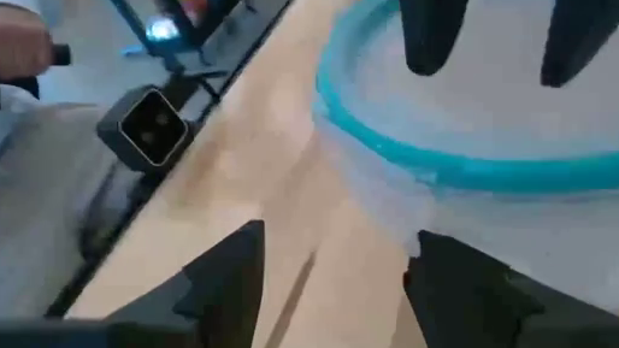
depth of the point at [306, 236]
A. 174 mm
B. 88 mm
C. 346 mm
A
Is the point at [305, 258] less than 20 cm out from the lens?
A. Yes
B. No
A
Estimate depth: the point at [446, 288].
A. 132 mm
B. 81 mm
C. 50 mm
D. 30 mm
B
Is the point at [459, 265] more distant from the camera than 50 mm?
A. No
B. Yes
B
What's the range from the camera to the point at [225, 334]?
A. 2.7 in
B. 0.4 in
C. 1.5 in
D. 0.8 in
A
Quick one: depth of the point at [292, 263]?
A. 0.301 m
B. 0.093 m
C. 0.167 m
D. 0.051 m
C
